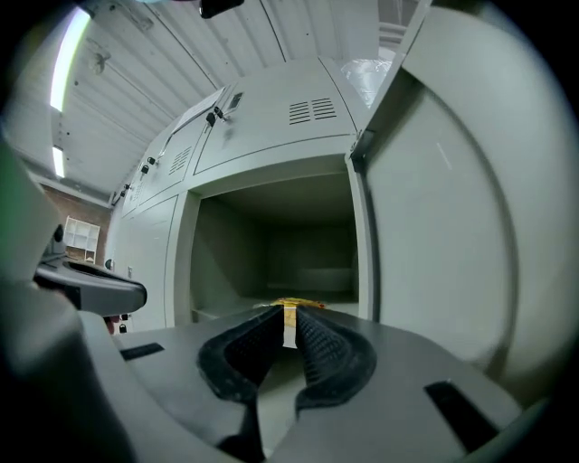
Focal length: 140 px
what is distance of the spot at pixel (275, 276) to the camera
(in mm)
517 millimetres
How far does the spot at pixel (342, 233) lie from the point of view of this shot, in mm?
481 millimetres
What's the range from the camera to the spot at pixel (201, 236), in mm?
246 millimetres
depth from camera for the spot at pixel (292, 129)
(in mm)
155 millimetres
The spot at pixel (272, 274) nearer to the lens than the spot at pixel (229, 195)? (yes/no)
no
